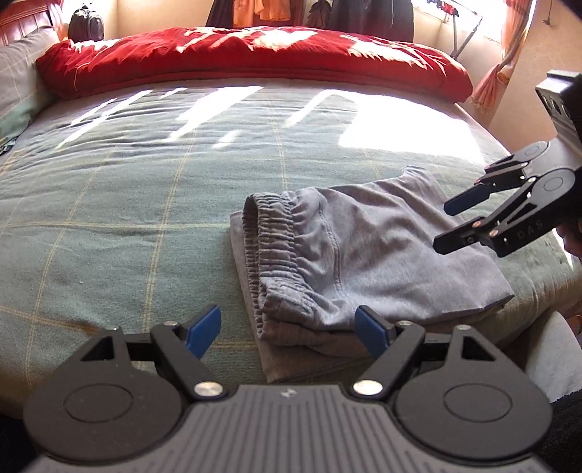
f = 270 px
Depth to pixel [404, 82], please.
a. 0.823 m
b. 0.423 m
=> a
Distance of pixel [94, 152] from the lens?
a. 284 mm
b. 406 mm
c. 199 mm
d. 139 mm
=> b
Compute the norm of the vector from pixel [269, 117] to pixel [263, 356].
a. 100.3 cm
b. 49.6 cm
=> b
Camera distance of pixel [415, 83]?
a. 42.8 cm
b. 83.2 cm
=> b
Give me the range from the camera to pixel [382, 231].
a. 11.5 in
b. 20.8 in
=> a
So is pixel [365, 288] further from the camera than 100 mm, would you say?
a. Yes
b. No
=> a
